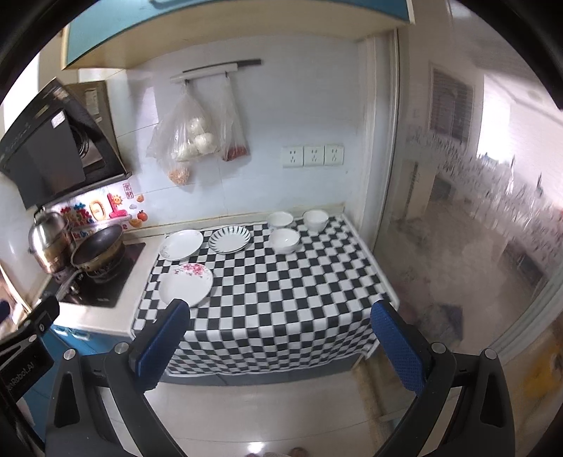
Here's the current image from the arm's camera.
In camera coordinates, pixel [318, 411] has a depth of 90.0 cm.
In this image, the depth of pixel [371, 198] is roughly 84.0 cm.
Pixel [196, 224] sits 98.1 cm from the camera.
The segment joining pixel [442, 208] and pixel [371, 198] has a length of 37.2 cm.
